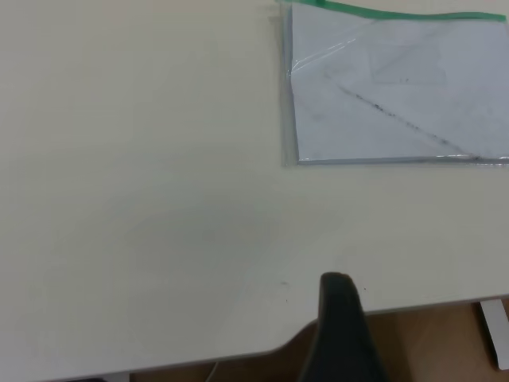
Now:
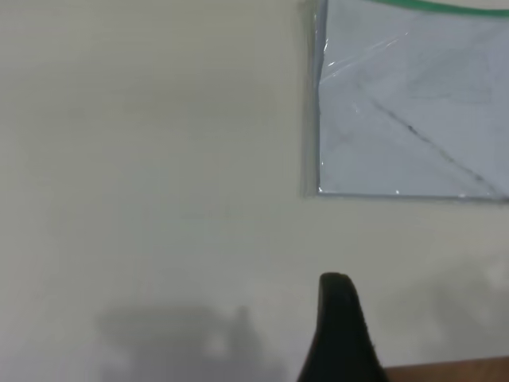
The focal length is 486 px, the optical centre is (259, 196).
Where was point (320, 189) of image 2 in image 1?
[300, 159]
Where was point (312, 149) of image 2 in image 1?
[290, 127]
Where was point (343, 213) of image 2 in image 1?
[323, 177]
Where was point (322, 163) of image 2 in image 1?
[299, 138]
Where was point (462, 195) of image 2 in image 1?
[431, 157]
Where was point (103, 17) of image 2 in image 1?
[101, 37]
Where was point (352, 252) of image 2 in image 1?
[334, 210]
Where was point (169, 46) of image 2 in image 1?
[157, 55]
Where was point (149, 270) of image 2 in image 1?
[145, 233]
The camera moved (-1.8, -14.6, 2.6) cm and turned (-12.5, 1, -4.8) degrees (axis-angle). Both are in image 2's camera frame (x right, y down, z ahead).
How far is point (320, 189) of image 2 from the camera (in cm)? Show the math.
Match in image 1: (300, 159)
Lens distortion: small
With the camera's turn undone = (300, 159) rotated by (12.5, -1, 4.8) degrees = (301, 52)
Shift in y = 52 - 189 = -137 px
Pixels from centre = 52 - 196 = -144 px
Depth = (focal length × move down - pixels from centre × move ahead) / shift = (486 × (-14.6) - (-144) × 2.6) / (-137) = (-7095.6 - (-374.4)) / (-137) = -6721.2 / (-137) = 49.1 cm
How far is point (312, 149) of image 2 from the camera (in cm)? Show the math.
Match in image 1: (290, 127)
Lens distortion: small
With the camera's turn undone = (290, 127) rotated by (12.5, -1, 4.8) degrees = (294, 17)
Shift in y = 17 - 149 = -132 px
Pixels from centre = 17 - 196 = -179 px
Depth = (focal length × move down - pixels from centre × move ahead) / shift = (486 × (-14.6) - (-179) × 2.6) / (-132) = (-7095.6 - (-465.4)) / (-132) = -6630.2 / (-132) = 50.2 cm
